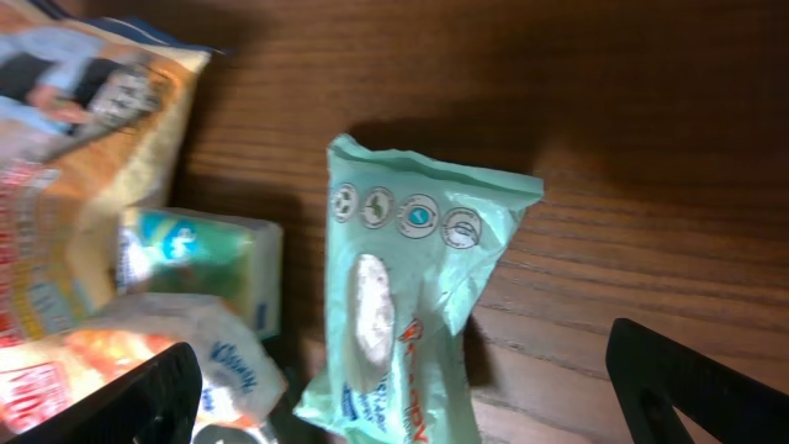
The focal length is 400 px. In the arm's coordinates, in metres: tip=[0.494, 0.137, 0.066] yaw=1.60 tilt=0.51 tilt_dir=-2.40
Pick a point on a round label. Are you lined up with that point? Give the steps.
Round label: at (461, 228)
Going straight down, the gripper lands at: (435, 317)
Gap right in the image ≈ 0.009 m
Gap up in the image ≈ 0.031 m
Image right, in the arm's axes = (cos(yaw), sin(yaw)) = (cos(1.60), sin(1.60)) = (-0.029, 1.000)
Image up, in the arm's axes = (-sin(yaw), cos(yaw)) = (-1.000, -0.029)
Move = gap right × image right + gap up × image up = 0.009 × (-0.029, 1.000) + 0.031 × (-1.000, -0.029) = (-0.031, 0.008) m
Target = tip + move = (0.494, 0.137) + (-0.031, 0.008) = (0.463, 0.145) m
Distance to move = √((-0.031)² + 0.008²) = 0.032 m
Lined up (within 0.02 m)? 0.032 ≥ 0.02, so no
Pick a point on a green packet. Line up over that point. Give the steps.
Green packet: at (190, 252)
Going straight down, the gripper lands at: (435, 317)
Gap right in the image ≈ -0.107 m
Gap up in the image ≈ 0.017 m
Image right, in the arm's axes = (cos(yaw), sin(yaw)) = (cos(1.60), sin(1.60)) = (-0.029, 1.000)
Image up, in the arm's axes = (-sin(yaw), cos(yaw)) = (-1.000, -0.029)
Move = gap right × image right + gap up × image up = -0.107 × (-0.029, 1.000) + 0.017 × (-1.000, -0.029) = (-0.014, -0.107) m
Target = tip + move = (0.494, 0.137) + (-0.014, -0.107) = (0.480, 0.030) m
Distance to move = √((-0.014)² + (-0.107)²) = 0.108 m
Lined up to begin with (within 0.02 m)? 0.108 ≥ 0.02, so no
